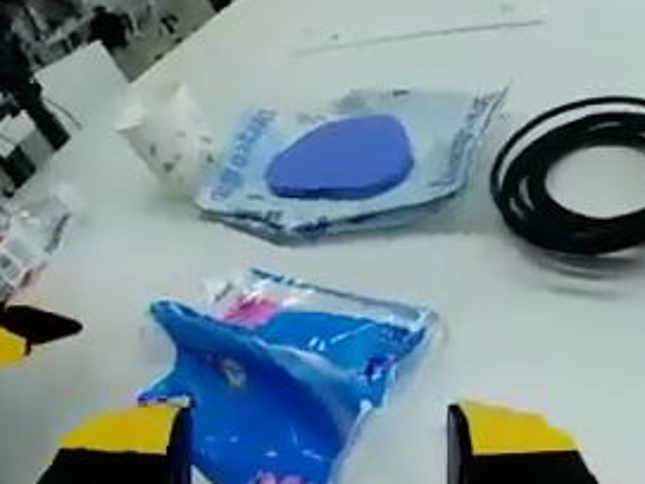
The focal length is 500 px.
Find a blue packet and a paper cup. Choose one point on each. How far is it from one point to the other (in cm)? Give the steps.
Blue packet: pixel (289, 363), depth ≈ 19.3 cm
Paper cup: pixel (167, 132), depth ≈ 37.5 cm
Difference in the image plane ≈ 14.9 cm
Depth difference = 37.5 - 19.3 = 18.2 cm
Total distance = √(difference in the image plane² + depth difference²) = √(14.9² + 18.2²) = 23.5 cm
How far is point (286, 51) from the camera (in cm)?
60.1
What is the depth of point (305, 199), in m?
0.324
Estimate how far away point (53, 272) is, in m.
0.435
